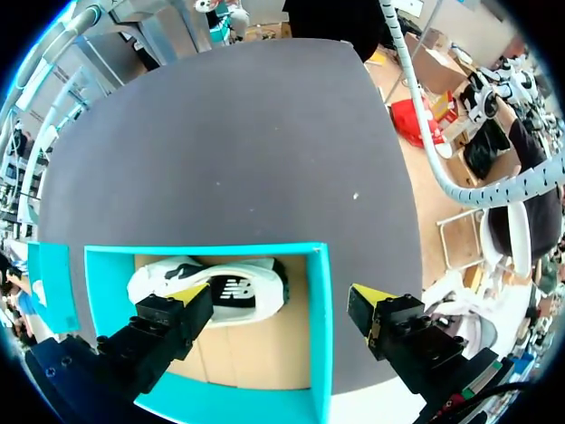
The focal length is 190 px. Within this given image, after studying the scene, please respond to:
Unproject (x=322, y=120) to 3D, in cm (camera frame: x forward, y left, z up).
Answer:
(36.6, -8.5, 19.4)

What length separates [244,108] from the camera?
377 millimetres

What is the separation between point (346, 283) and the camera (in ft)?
0.993

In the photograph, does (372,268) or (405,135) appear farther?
(405,135)

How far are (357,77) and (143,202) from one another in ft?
2.015

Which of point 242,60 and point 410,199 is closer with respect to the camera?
point 410,199

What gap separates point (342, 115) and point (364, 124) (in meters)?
0.052

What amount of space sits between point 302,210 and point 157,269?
268 millimetres

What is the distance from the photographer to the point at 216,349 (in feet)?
0.908

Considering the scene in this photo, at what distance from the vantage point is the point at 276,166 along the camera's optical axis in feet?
1.135

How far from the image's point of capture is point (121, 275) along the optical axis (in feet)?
0.868

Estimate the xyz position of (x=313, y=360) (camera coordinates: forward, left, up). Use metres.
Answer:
(0.243, -0.052, -0.243)

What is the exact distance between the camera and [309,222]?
0.325m

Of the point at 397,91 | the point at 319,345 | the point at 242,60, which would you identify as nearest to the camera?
the point at 319,345

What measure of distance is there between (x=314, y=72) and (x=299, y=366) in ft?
2.186

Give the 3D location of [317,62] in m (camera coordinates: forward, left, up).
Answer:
(0.409, -0.098, 0.419)

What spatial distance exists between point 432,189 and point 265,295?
4.914 ft

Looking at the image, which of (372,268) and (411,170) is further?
(411,170)

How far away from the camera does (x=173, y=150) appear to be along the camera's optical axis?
1.186ft

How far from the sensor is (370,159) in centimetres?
34.6

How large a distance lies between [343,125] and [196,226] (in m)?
0.357

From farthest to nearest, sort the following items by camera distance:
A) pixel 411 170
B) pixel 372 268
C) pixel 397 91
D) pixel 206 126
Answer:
pixel 397 91 > pixel 411 170 > pixel 206 126 > pixel 372 268

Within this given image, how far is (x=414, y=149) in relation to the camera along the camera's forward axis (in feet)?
3.908
